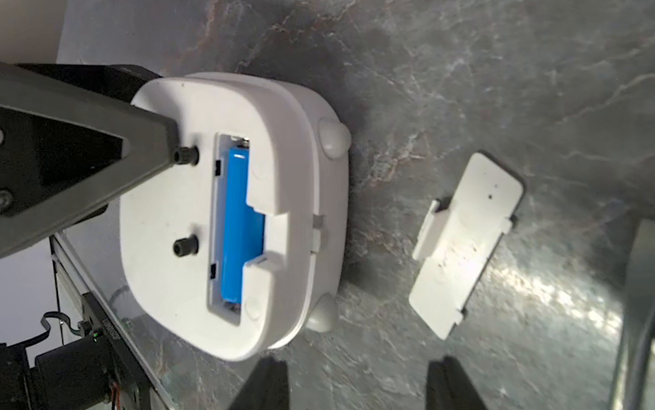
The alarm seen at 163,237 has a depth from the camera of 188 millimeters.
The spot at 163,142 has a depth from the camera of 164 millimeters.
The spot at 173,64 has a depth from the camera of 279 millimeters.
